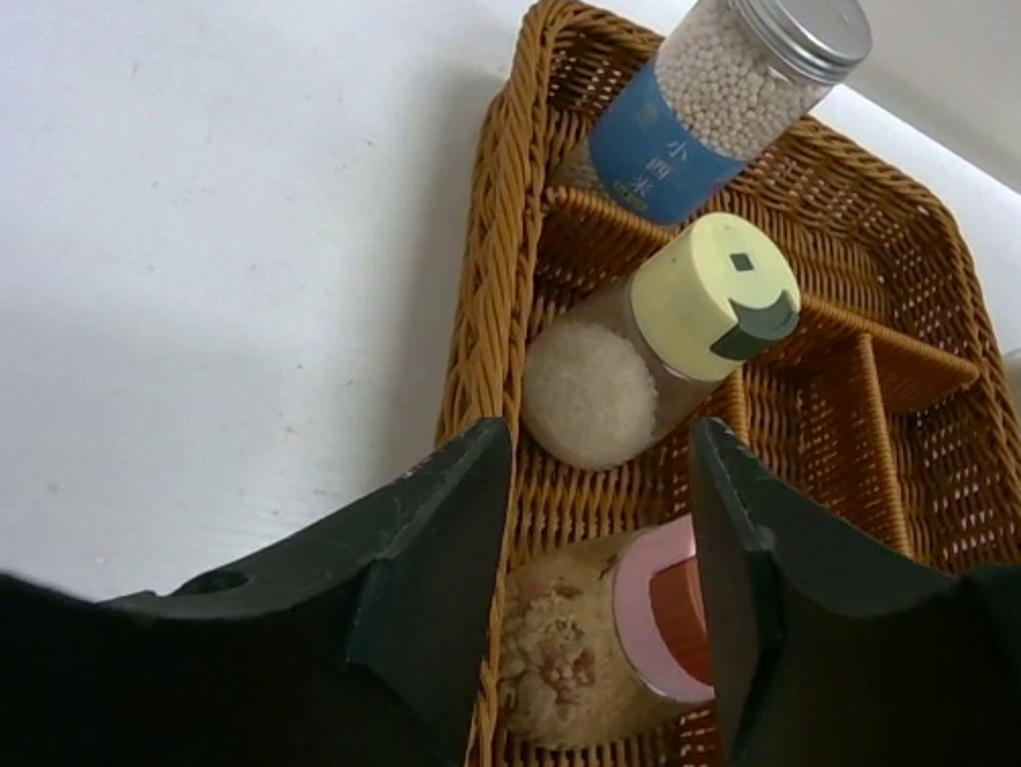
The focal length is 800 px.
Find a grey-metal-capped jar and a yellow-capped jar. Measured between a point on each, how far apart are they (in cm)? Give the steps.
Grey-metal-capped jar: pixel (779, 31), depth ≈ 26.6 cm
Yellow-capped jar: pixel (633, 357), depth ≈ 26.7 cm
Gap in the image plane ≈ 12.0 cm
Depth gap = 26.7 - 26.6 = 0.1 cm
Straight-line distance = √(gap in the image plane² + depth gap²) = √(12.0² + 0.1²) = 12.0 cm
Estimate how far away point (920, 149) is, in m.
0.649
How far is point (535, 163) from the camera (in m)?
0.306
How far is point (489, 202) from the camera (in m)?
0.331
